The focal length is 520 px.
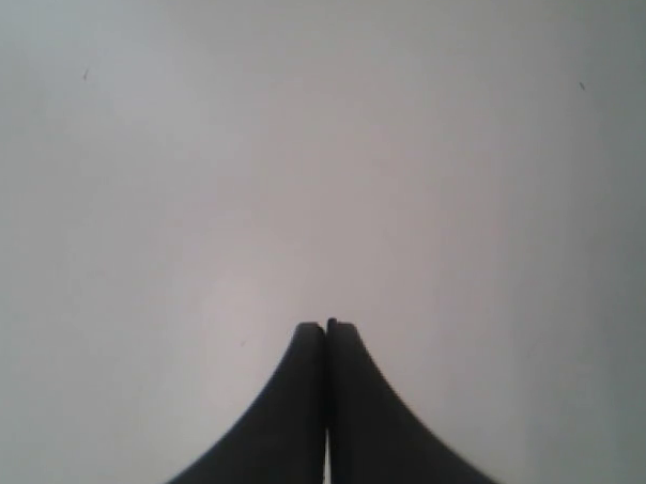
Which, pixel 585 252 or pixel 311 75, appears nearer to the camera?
pixel 585 252

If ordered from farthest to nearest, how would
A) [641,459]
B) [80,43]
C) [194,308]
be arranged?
[80,43] → [194,308] → [641,459]

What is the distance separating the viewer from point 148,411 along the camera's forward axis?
0.34m

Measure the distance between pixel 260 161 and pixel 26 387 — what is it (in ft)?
0.73

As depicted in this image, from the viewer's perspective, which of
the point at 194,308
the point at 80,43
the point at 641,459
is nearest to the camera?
the point at 641,459

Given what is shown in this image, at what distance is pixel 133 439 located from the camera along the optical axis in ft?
1.12

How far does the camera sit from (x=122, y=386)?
35.2 centimetres

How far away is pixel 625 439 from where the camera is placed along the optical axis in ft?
0.99

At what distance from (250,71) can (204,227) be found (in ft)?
0.43

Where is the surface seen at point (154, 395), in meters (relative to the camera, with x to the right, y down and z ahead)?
(-0.109, 0.100, 0.347)

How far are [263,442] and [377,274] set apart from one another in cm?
27.9

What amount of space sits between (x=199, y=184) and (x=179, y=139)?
0.04 m

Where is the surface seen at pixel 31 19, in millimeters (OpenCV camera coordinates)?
(-258, -197, 462)

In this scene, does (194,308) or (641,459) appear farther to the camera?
(194,308)

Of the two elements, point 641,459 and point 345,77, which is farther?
point 345,77

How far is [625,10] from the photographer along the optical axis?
0.38 meters

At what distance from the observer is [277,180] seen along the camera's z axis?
379 millimetres

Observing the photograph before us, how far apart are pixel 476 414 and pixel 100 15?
43.0 cm

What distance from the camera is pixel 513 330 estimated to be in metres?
0.33

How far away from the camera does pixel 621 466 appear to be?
11.72 inches

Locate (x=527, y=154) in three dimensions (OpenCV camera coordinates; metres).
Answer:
(0.138, -0.059, 0.357)

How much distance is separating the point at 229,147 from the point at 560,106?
0.24 metres

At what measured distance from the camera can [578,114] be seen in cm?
36.0
